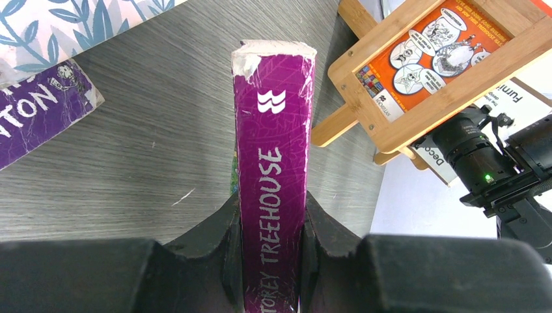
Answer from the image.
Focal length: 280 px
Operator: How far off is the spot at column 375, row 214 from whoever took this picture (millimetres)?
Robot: 814
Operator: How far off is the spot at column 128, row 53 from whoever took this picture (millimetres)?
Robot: 183
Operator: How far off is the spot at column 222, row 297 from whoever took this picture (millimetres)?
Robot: 72
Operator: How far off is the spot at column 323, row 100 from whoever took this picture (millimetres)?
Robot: 420
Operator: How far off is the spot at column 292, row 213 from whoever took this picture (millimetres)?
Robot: 95
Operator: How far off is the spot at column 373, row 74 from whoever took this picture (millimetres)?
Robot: 374
